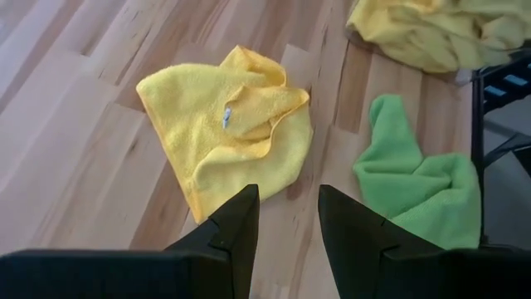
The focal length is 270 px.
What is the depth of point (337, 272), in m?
0.087
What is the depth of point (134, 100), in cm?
32.0
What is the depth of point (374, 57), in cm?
41.9
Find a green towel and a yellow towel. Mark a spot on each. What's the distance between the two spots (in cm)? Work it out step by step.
Green towel: at (423, 187), depth ≈ 31.8 cm
Yellow towel: at (228, 124), depth ≈ 30.9 cm
Difference in the image plane ≈ 24.2 cm
Depth difference = 31.8 − 30.9 = 0.9 cm
Total distance = √(difference in the image plane² + depth difference²) = √(24.2² + 0.9²) = 24.2 cm
